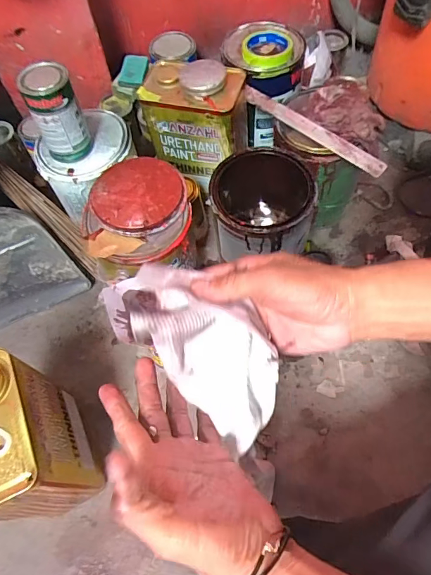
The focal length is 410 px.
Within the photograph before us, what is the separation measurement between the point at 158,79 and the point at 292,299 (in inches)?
20.23

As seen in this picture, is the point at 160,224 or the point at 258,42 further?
the point at 258,42

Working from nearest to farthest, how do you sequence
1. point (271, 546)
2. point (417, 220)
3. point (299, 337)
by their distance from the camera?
point (271, 546) → point (299, 337) → point (417, 220)

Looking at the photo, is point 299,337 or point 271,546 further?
point 299,337

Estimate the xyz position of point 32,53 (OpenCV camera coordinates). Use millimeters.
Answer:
(-322, -410, 722)

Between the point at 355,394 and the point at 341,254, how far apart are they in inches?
10.52

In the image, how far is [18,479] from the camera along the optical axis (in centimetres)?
41.1

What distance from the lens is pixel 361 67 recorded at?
1.067 metres

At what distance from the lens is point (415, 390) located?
67.1cm

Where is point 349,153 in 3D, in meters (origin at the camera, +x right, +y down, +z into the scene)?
(0.208, -0.208, 0.639)

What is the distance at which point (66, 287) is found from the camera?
0.753 m

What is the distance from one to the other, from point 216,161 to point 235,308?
46.0 centimetres

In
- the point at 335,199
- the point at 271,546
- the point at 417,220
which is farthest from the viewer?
the point at 417,220

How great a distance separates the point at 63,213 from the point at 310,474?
0.615 metres

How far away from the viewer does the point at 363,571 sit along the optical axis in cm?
31.3

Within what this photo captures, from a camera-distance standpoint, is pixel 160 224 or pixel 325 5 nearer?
pixel 160 224

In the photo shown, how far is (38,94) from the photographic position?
543mm

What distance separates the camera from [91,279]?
2.479 feet

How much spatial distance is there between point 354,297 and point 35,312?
603mm

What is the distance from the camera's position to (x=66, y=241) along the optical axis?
0.755 meters

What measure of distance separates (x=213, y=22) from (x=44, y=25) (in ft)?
1.350

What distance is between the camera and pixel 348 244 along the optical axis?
0.808 metres

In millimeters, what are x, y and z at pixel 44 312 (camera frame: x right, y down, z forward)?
(-308, 45, 740)
